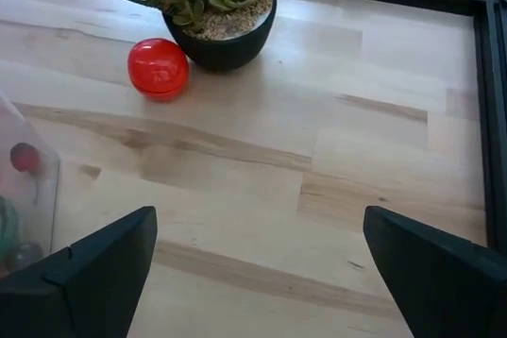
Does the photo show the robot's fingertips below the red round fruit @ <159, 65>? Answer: Yes.
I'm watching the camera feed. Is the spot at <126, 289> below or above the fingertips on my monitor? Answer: Below.
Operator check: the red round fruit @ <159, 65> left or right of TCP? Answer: Left.
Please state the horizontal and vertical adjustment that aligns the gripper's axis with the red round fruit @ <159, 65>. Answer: Left 3.2 inches / up 1.8 inches.
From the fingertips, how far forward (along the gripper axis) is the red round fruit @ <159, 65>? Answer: 7.3 inches.
